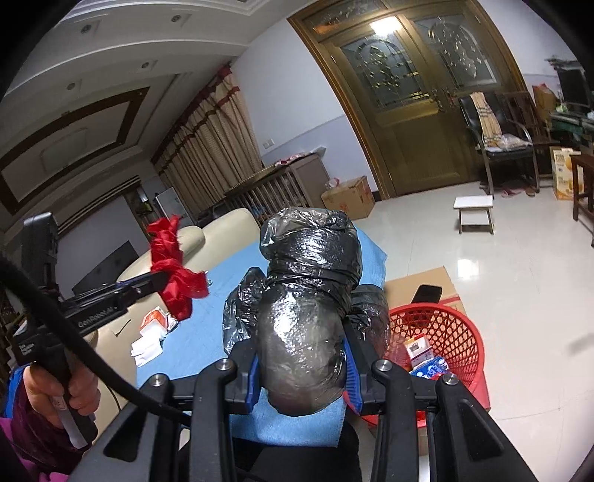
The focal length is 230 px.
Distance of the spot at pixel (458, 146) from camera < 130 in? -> Yep
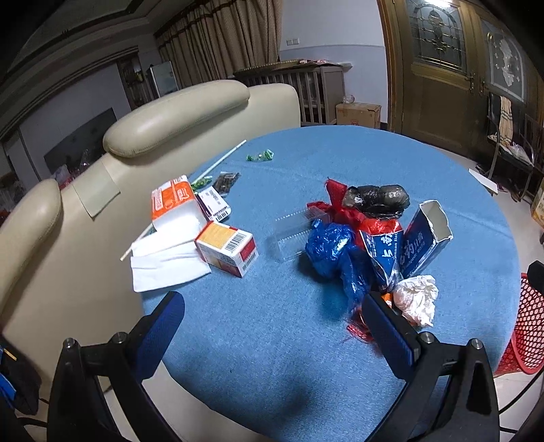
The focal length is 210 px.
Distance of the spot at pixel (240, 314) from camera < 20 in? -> Yep
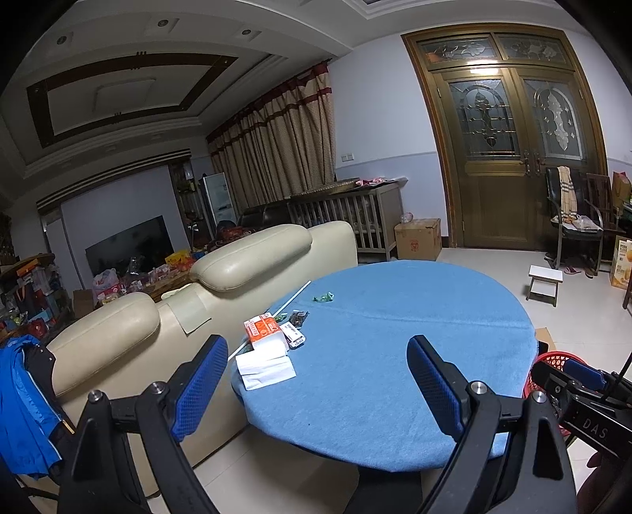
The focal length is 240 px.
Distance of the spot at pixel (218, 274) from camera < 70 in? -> Yep
